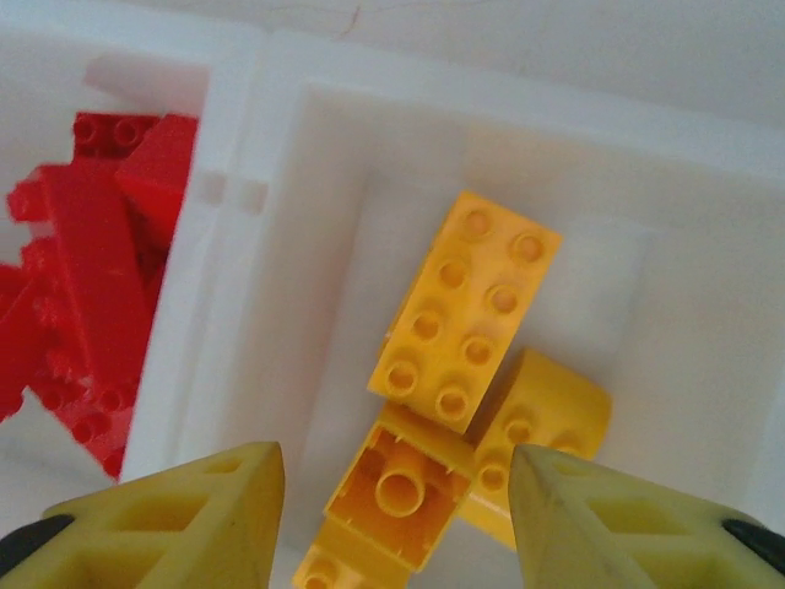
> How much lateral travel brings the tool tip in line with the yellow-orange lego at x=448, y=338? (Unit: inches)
0.6in right
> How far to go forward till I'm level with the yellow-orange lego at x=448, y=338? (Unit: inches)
1.9in
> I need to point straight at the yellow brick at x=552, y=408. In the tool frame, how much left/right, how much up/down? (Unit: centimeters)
4.8cm right / 2.5cm down
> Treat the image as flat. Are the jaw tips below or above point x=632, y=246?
below
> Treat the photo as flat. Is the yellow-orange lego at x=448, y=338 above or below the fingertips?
above
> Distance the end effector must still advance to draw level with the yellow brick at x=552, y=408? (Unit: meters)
0.048m
